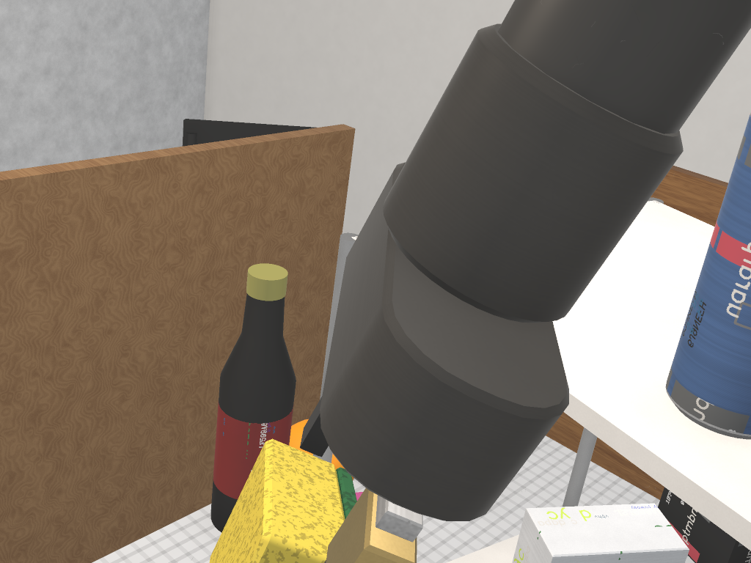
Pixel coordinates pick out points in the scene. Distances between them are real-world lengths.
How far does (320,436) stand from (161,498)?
2.480ft

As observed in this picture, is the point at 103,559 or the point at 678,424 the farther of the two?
the point at 103,559

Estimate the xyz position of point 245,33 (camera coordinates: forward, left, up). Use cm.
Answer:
(354.3, 52.1, 99.4)

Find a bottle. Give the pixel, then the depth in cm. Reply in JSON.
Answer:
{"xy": [253, 390], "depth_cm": 67.5}

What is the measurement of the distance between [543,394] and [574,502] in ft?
2.049

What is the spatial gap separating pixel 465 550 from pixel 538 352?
57.9 cm

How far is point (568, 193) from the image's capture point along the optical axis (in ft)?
0.667

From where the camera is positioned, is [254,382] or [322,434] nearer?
[322,434]

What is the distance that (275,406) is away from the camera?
0.684m

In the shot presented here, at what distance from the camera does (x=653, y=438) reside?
36.6 cm

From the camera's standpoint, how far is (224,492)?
2.357 ft

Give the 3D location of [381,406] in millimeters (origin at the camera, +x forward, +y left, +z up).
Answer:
(198, -1, -28)

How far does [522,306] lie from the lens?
8.65 inches

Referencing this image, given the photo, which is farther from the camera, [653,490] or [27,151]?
[27,151]

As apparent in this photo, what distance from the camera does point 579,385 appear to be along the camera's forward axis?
398mm

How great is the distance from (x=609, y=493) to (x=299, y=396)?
1.464 feet

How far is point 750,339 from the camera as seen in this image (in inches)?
13.92

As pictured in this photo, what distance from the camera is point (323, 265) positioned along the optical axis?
1092 mm
